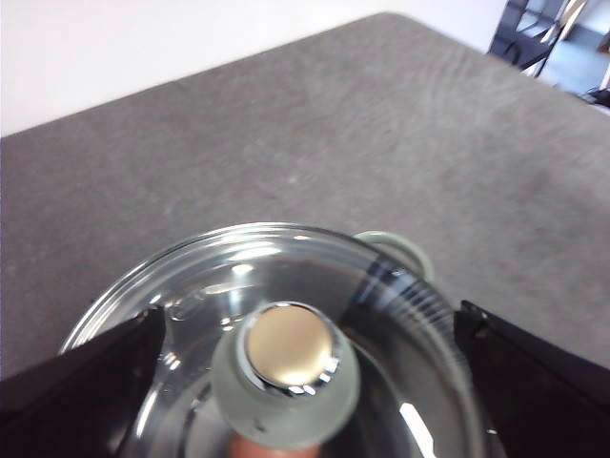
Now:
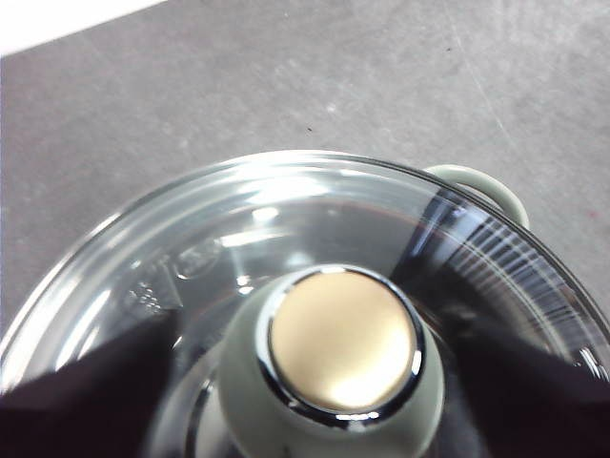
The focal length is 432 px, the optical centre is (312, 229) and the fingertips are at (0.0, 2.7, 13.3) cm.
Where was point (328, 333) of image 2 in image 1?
[283, 344]
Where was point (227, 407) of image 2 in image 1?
[218, 396]
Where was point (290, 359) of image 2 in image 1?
[258, 357]
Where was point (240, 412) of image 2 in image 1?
[226, 399]
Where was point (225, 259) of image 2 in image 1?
[209, 304]
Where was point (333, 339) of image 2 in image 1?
[286, 347]
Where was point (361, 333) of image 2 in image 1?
[304, 344]
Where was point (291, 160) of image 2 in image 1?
[258, 229]
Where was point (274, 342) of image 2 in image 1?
[249, 347]
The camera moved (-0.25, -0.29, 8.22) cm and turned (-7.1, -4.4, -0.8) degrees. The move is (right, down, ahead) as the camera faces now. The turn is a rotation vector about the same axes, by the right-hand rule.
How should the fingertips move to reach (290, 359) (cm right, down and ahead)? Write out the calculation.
Match in image 1: (258, 357)
Lens distortion: small
Corrected for the turn = (258, 357) rotated by (7.1, 4.4, 0.8) degrees = (291, 299)
Disparity in y = 299 - 359 = -60 px
Pixels from centre = 299 - 229 = 70 px
Depth = (focal length * move down - pixels from centre * move ahead) / disparity = (432 * (-0.29) - 70 * 8.22) / (-60) = (-125.28 - 575.4) / (-60) = -700.68 / (-60) = 11.7 cm
Right of the camera = (x - centre x) * depth / focal length = (290 - 312) * 11.7 / 432 = -0.6 cm
Down from the camera = (y - centre y) * depth / focal length = (359 - 229) * 11.7 / 432 = 3.5 cm
Offset = (right, down, depth) - fingertips = (-0.6, 3.5, 11.7) - (0.0, 2.7, 13.3) = (-0.6, 0.8, -1.6) cm
Would closing now pinch that exact spot? yes
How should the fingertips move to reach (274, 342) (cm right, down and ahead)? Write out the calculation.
Match in image 1: (249, 347)
Lens distortion: small
Corrected for the turn = (249, 347) rotated by (7.1, 4.4, 0.8) degrees = (283, 290)
Disparity in y = 290 - 342 = -52 px
Pixels from centre = 290 - 229 = 61 px
Depth = (focal length * move down - pixels from centre * move ahead) / disparity = (432 * (-0.29) - 61 * 8.22) / (-52) = (-125.28 - 501.42) / (-52) = -626.7 / (-52) = 12.1 cm
Right of the camera = (x - centre x) * depth / focal length = (274 - 312) * 12.1 / 432 = -1.1 cm
Down from the camera = (y - centre y) * depth / focal length = (342 - 229) * 12.1 / 432 = 3.2 cm
Offset = (right, down, depth) - fingertips = (-1.1, 3.2, 12.1) - (0.0, 2.7, 13.3) = (-1.1, 0.5, -1.2) cm
Would closing now pinch that exact spot? yes
